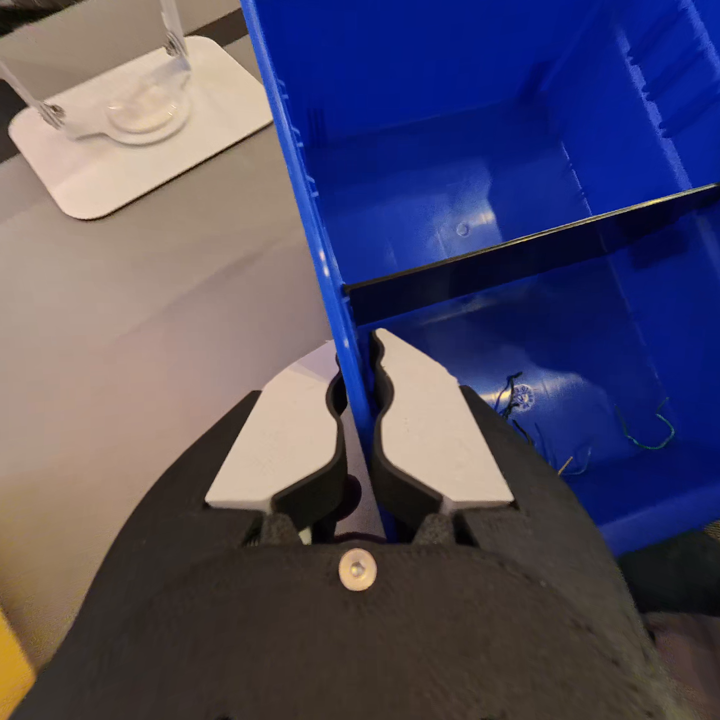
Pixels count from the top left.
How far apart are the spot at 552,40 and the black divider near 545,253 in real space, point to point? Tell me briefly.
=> roughly 14.1cm
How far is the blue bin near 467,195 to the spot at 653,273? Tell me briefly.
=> About 12.3cm apart.
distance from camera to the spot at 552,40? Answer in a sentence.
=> Its depth is about 18.5cm.
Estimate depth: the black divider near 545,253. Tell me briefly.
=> Depth: 16.4cm.
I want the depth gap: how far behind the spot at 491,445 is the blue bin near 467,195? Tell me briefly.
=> Roughly 13.2cm.
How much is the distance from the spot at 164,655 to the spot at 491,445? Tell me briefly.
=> ~7.0cm
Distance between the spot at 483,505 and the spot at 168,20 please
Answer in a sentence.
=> I get 46.0cm.
